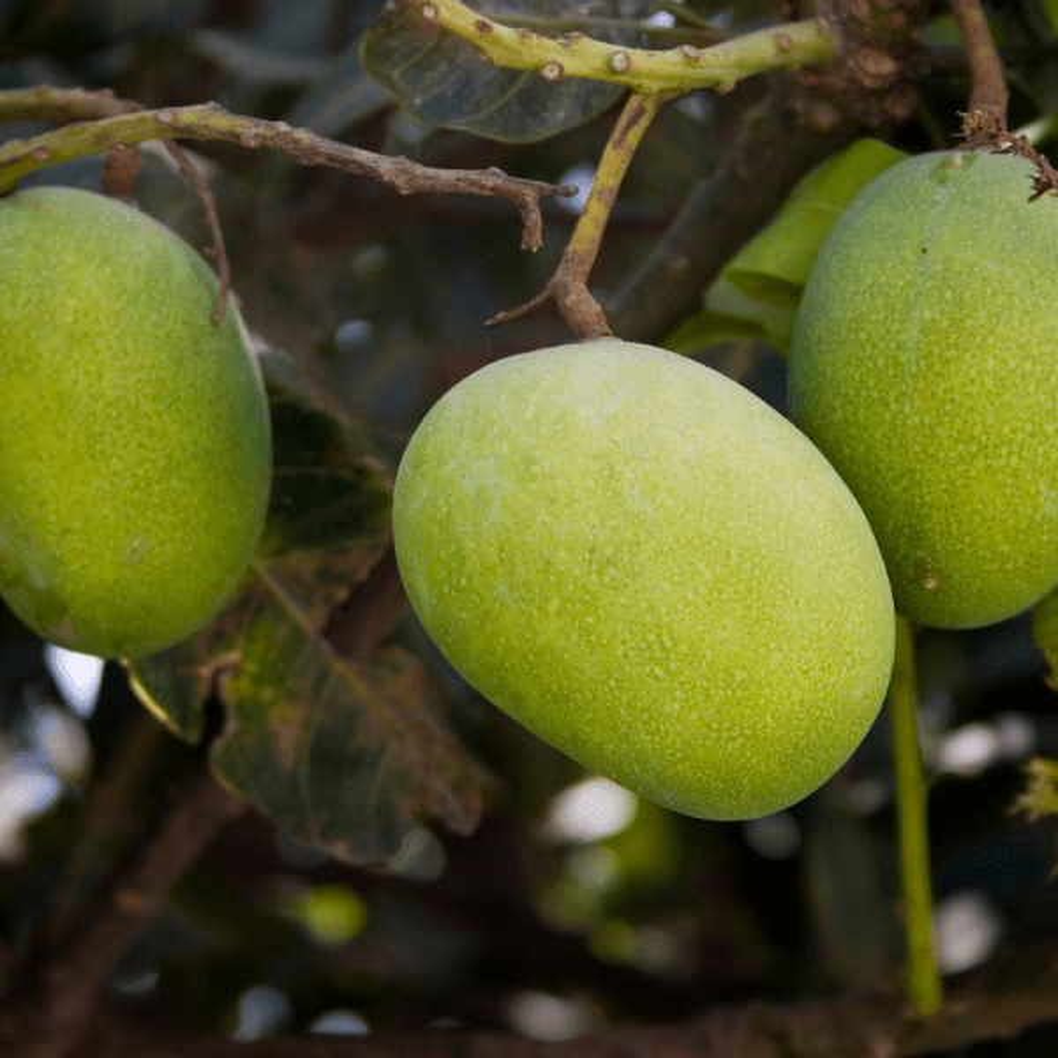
Which one's nearer, the green leaf seen at (293, 674) or the unripe mango seen at (648, 575)? Answer in a sentence.
Looking at the green leaf seen at (293, 674) and the unripe mango seen at (648, 575), what sits nearer the lens is the unripe mango.
Depth estimate for the green branch seen at (914, 826), please. Roughly is fine. Answer in a sentence.
The range from the camera to the green branch seen at (914, 826) is 43 cm.
Tell me the distance from the camera to the point at (974, 337). Roughly is fine. Answer in a sentence.
Relative to the camera, the point at (974, 337) sits at a depth of 34 cm.
